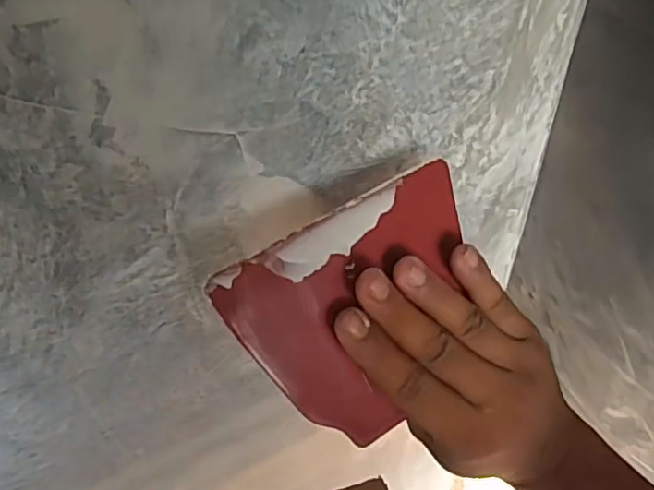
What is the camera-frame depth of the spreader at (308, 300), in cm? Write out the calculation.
Opposite edges: (212, 306), (451, 175)
Actual size parallel to the image plane ≈ 12.4 cm
Size in pixels = √((451 − 212)² + (306 − 175)²) = 273 px
Focal length ≈ 590 px
Distance from the camera = focal length × actual size / size in pixels = 590 × 12.4 / 273 = 26.8 cm
